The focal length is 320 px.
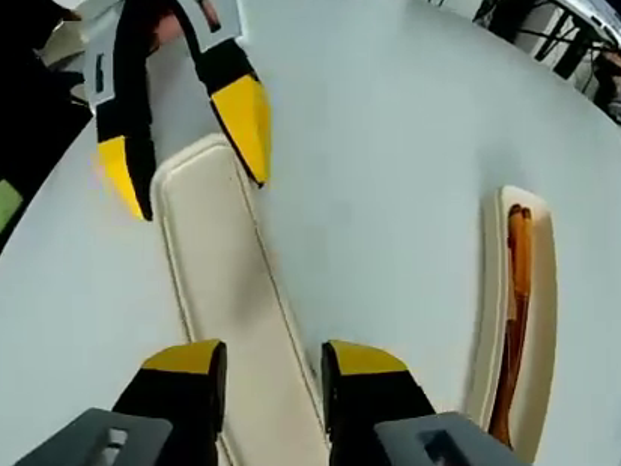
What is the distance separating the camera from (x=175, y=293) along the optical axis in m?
0.15

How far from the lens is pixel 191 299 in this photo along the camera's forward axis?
0.15m

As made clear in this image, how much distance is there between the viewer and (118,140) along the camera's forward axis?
0.14 m

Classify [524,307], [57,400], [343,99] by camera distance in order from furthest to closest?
[343,99]
[524,307]
[57,400]

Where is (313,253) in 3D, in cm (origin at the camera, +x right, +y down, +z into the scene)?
(0.2, 1.1, 16.8)

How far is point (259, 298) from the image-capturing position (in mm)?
155

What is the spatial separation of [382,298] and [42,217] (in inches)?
8.33

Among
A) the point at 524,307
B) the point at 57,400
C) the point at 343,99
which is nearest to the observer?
the point at 57,400

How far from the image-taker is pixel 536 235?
0.578 feet

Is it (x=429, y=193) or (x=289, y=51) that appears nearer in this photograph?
(x=429, y=193)

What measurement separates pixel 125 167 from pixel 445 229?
18.7 centimetres

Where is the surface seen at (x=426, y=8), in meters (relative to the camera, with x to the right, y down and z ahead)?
(0.152, -0.268, 0.299)

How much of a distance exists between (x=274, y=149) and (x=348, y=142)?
48 millimetres

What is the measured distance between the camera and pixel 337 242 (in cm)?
17.2

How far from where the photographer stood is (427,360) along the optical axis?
154 millimetres

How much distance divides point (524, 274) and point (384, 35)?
0.24m

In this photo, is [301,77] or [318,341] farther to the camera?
[301,77]

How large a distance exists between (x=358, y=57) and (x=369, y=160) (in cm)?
10.7

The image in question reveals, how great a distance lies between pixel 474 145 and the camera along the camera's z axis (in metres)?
0.22

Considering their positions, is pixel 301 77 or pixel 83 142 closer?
pixel 83 142

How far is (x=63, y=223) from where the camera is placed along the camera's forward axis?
0.495 ft

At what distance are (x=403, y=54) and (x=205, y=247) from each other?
23.6cm

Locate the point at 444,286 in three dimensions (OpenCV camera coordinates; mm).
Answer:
(77, 32, 170)
